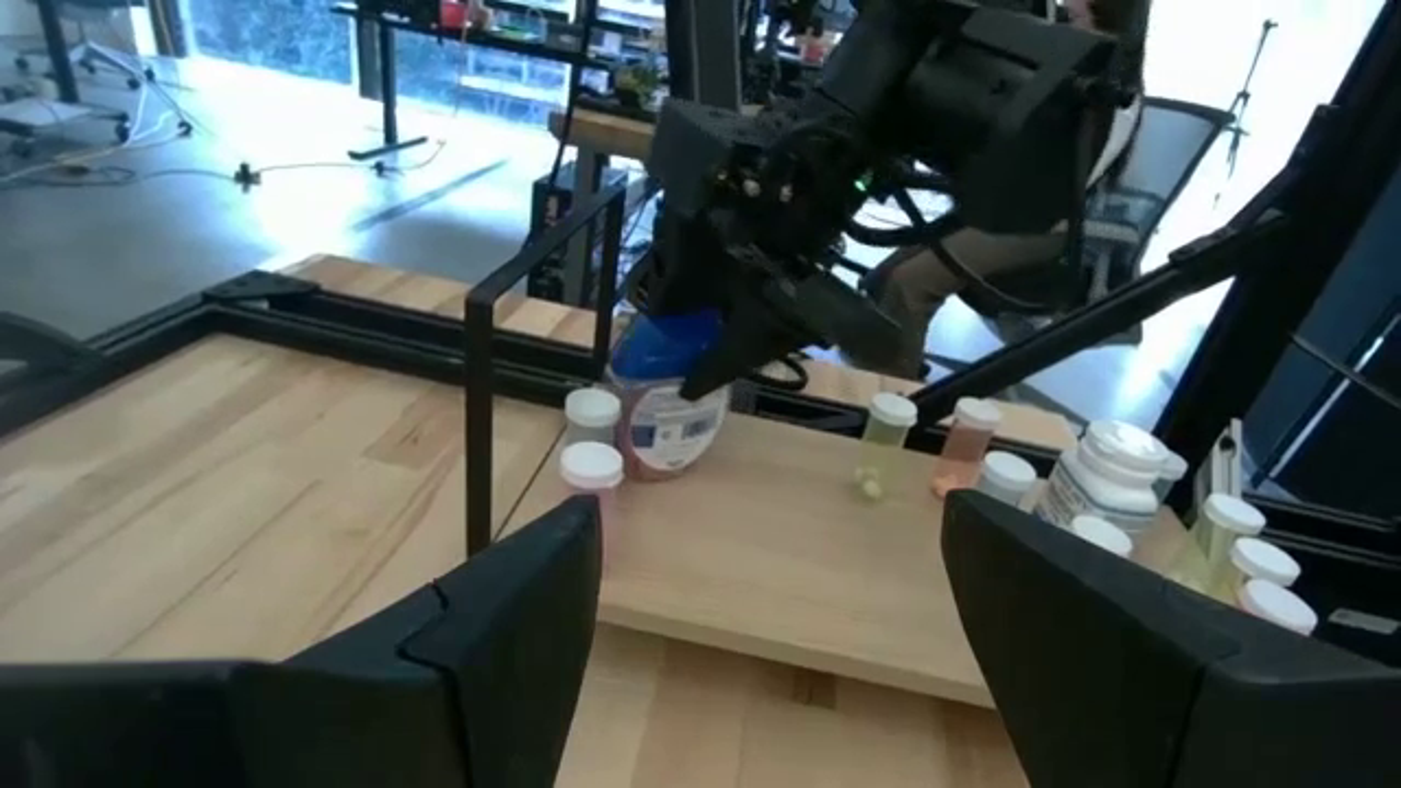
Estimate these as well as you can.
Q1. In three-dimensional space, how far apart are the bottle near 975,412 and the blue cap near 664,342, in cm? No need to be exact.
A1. The distance is about 19 cm.

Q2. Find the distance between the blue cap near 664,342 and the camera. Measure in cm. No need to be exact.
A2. The camera is 36 cm from the blue cap near 664,342.

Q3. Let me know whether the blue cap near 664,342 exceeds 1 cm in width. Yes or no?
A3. yes

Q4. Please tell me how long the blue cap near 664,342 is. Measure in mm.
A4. About 49 mm, I think.

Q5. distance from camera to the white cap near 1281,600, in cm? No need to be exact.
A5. Around 30 cm.

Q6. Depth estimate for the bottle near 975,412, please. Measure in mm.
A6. Looks like 414 mm.

